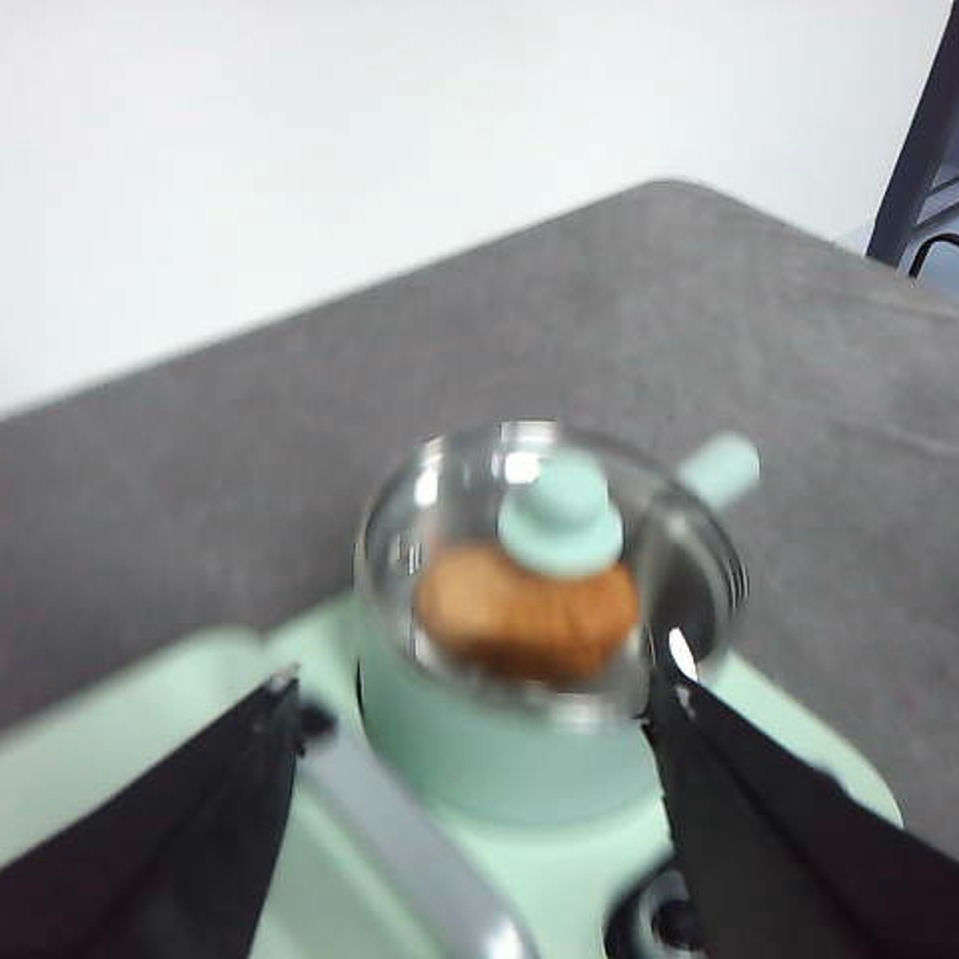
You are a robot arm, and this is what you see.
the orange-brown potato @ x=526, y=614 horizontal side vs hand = right
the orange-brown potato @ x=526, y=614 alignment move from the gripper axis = right: 19 millimeters, down: 104 millimeters
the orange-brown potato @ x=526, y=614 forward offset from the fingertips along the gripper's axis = 212 millimeters
